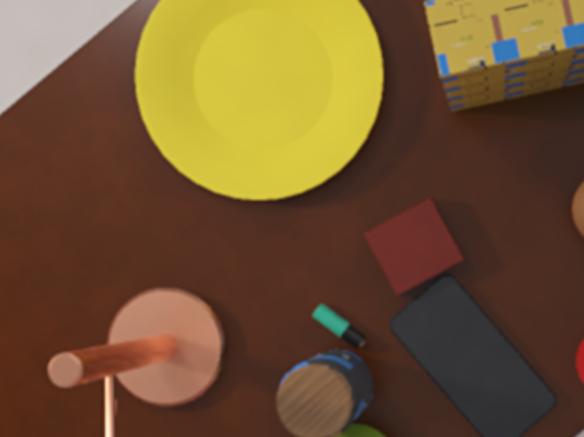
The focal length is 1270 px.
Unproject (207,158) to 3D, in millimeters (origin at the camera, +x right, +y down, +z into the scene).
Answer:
(-74, -53, 1152)

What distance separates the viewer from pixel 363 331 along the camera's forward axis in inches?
44.78

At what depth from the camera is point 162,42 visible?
45.64 inches

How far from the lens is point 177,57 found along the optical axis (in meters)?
1.164

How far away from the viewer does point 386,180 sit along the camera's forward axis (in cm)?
113.9

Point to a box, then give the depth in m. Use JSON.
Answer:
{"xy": [536, 34], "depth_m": 0.920}

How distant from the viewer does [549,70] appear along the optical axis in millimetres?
1005

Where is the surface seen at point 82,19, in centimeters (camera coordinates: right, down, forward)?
(-32.7, -31.4, 210.0)

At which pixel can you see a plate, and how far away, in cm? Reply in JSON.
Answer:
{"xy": [258, 75], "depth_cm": 115.8}

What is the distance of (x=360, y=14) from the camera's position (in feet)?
3.694

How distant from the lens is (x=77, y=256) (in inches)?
46.52

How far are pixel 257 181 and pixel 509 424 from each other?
0.310 m

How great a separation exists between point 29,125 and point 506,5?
47.9 centimetres

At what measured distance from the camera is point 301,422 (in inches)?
38.97

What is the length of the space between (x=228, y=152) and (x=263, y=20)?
12.1 cm
